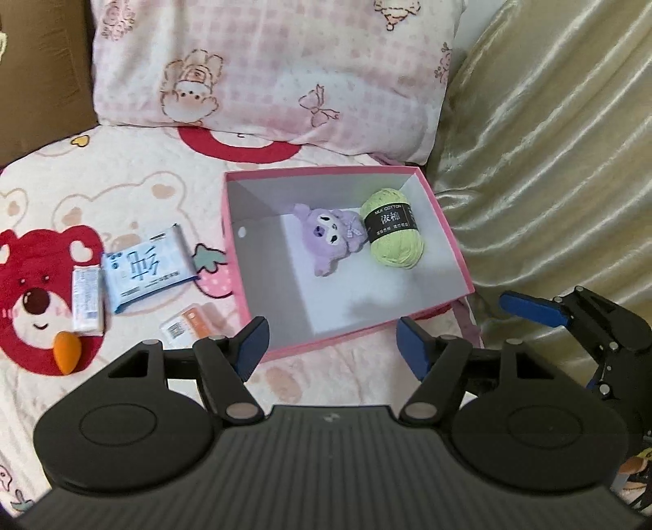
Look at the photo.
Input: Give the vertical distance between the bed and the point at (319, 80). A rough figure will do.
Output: Roughly 12 cm.
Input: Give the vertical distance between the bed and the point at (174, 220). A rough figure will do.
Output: Roughly 0 cm.
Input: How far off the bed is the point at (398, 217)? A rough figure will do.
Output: Roughly 7 cm.
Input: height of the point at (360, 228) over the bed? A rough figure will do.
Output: Roughly 3 cm.
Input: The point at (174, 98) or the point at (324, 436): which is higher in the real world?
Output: The point at (324, 436).
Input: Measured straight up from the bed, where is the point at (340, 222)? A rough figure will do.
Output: Roughly 3 cm.
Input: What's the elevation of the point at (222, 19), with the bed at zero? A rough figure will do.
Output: Roughly 19 cm.
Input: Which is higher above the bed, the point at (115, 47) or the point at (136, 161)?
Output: The point at (115, 47).
